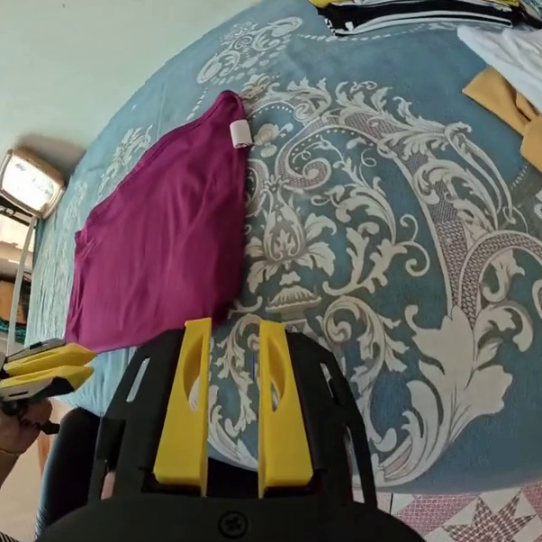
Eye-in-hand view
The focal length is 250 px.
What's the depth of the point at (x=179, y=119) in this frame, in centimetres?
~44.0 cm.
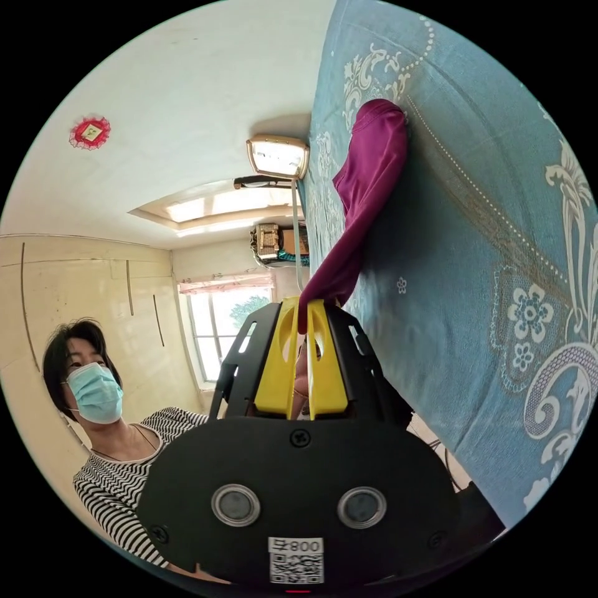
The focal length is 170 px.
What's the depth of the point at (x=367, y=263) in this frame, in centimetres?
~32.0 cm.
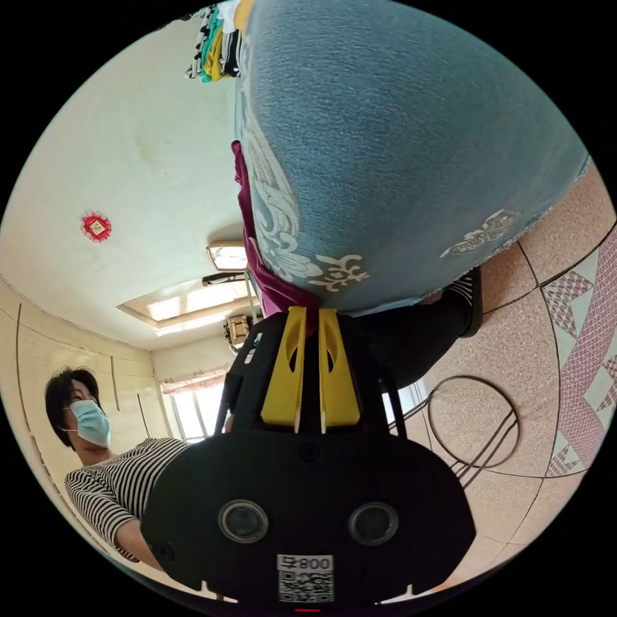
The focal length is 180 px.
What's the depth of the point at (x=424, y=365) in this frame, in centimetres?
~27.0 cm.
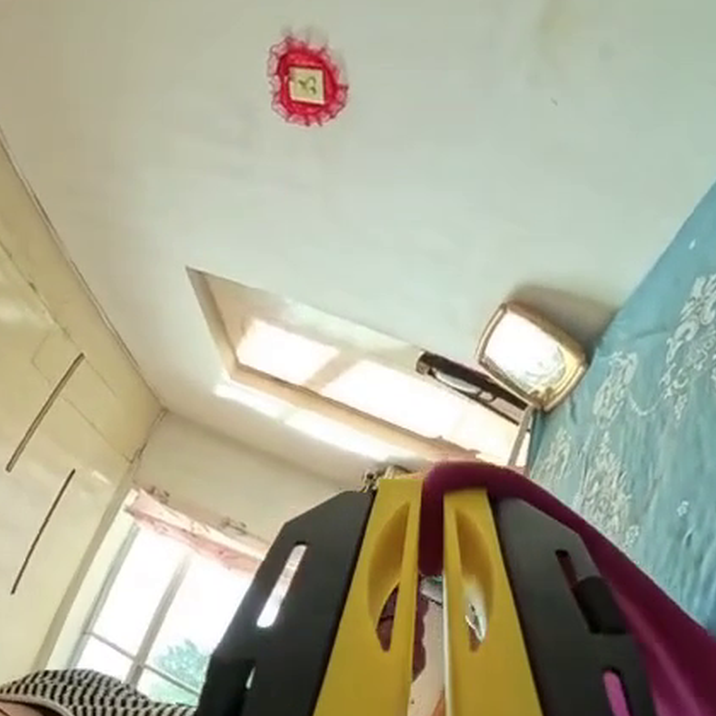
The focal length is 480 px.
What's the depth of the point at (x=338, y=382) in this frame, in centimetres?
~281.3 cm.
